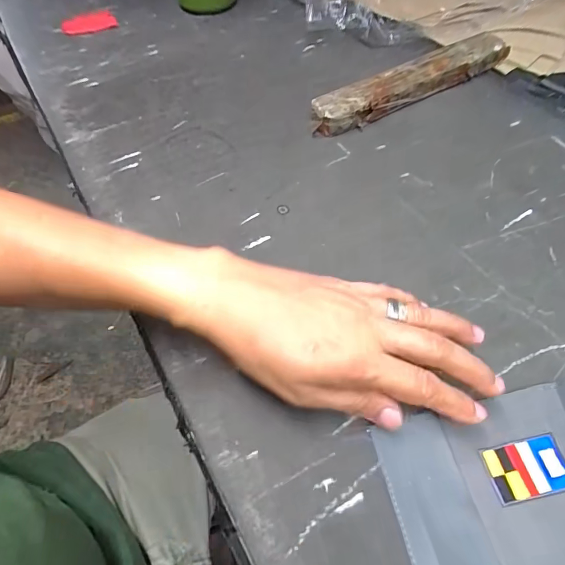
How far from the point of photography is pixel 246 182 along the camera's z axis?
1.357 feet

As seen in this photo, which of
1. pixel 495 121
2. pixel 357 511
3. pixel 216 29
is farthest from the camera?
pixel 216 29

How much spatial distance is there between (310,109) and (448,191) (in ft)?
0.58

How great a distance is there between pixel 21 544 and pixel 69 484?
123 millimetres

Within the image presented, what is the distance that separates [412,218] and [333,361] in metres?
0.21

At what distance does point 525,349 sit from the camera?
0.996 feet

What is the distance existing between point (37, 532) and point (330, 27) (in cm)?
63.7

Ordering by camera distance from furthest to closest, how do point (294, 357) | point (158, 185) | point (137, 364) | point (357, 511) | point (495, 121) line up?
point (137, 364) > point (495, 121) > point (158, 185) > point (357, 511) > point (294, 357)

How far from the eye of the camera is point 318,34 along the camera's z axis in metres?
0.56

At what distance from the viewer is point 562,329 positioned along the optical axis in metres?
0.31

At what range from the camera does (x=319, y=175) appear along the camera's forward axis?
16.61 inches

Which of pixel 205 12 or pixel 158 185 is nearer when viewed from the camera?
pixel 158 185

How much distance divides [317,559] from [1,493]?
0.770 feet

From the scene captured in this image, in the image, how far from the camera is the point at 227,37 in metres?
0.60

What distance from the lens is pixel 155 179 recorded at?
422 mm

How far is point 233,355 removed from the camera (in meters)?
0.23

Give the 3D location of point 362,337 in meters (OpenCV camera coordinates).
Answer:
(0.045, 0.031, 0.230)

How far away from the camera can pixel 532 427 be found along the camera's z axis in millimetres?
265

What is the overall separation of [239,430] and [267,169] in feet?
0.88

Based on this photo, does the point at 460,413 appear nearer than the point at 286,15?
Yes

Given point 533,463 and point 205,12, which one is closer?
point 533,463

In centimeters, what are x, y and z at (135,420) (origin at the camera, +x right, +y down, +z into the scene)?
(-18.0, 17.0, 49.6)

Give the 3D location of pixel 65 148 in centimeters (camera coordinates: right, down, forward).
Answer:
(-24.4, -15.0, 45.4)
